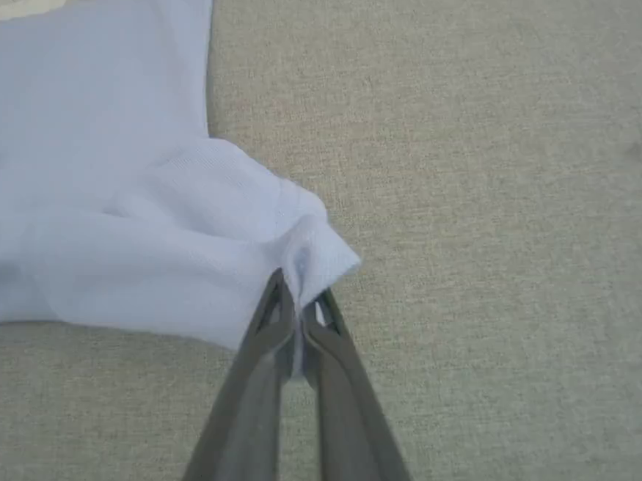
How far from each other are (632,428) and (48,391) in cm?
24.4

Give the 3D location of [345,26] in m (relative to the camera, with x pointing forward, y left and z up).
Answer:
(0.232, -0.016, 0.137)

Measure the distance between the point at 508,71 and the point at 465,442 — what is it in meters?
0.192

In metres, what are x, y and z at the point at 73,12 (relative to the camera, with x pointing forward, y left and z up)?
(0.242, 0.180, 0.167)

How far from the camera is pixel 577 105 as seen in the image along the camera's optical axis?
202 millimetres

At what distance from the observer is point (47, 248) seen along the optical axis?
14.2cm

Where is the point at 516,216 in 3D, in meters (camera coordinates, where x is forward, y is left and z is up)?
(0.176, -0.090, 0.011)

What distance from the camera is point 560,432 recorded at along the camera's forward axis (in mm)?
143

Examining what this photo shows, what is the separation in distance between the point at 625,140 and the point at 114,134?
0.272 m

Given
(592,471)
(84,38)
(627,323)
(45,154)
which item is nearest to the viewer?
(592,471)

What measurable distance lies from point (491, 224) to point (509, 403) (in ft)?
0.253

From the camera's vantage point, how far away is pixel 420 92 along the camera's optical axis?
206 mm

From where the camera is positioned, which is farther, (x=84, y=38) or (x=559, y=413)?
(x=84, y=38)

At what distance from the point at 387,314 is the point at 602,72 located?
18.7 centimetres

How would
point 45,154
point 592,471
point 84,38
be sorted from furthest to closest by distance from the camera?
point 84,38 → point 45,154 → point 592,471

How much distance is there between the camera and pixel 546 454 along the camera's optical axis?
0.459ft

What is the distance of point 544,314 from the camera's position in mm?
160

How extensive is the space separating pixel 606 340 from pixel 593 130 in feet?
0.352

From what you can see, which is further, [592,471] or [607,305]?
[607,305]

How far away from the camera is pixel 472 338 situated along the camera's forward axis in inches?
6.09

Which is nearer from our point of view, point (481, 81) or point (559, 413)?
point (559, 413)

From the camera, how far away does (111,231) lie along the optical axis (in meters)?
0.142

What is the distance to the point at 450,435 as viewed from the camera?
5.48 inches
